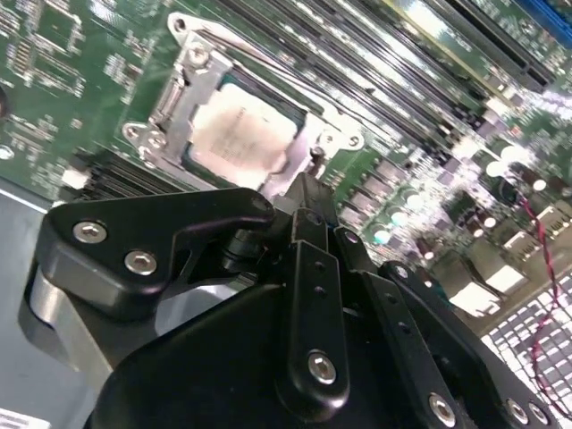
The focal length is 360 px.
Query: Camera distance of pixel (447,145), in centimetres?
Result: About 16.4 cm.
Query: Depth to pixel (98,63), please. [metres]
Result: About 0.160 m.
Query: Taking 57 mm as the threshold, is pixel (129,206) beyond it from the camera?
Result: Yes.
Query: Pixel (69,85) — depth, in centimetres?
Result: About 16.5 cm.
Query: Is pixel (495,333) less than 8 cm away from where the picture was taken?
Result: No.
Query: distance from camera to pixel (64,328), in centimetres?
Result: About 7.2 cm.
